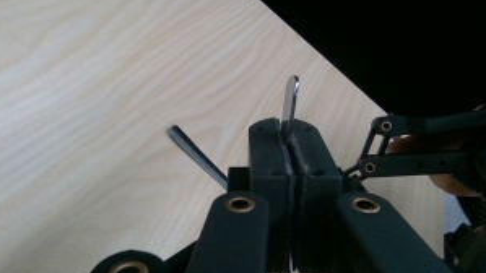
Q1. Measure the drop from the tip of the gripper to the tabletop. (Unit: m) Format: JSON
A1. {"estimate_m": 0.118}

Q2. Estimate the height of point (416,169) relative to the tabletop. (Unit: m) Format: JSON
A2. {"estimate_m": 0.109}

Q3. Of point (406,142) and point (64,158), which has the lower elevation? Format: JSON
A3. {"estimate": "point (64,158)"}

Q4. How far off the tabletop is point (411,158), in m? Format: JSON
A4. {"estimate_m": 0.111}

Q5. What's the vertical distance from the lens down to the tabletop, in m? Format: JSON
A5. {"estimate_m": 0.190}

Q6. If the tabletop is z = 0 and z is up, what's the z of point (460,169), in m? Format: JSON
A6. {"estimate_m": 0.122}

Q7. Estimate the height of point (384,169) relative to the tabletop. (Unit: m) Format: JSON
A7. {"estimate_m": 0.099}

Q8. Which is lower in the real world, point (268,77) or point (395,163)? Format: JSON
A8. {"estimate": "point (268,77)"}

